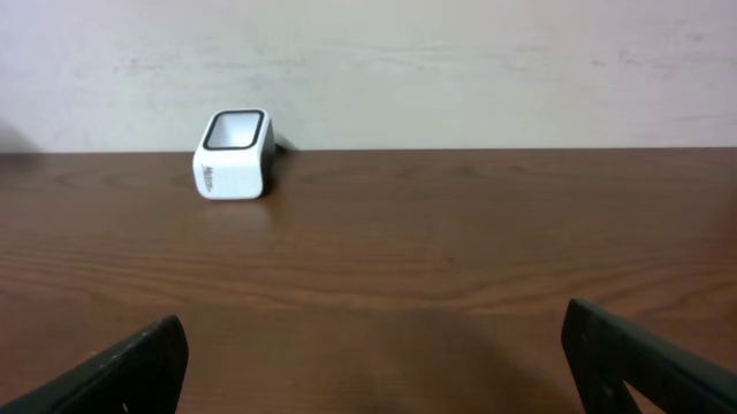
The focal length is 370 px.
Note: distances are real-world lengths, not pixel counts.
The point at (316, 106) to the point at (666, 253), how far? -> Just about 19.0 inches.
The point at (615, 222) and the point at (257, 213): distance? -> Best guess: 16.5 inches.
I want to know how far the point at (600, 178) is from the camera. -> Somewhere near 20.0 inches.
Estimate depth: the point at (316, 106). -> Estimated at 23.2 inches.
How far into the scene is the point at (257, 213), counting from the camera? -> The camera is 18.4 inches from the point at (257, 213).
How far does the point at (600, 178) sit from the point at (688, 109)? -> About 7.7 inches, straight-line.
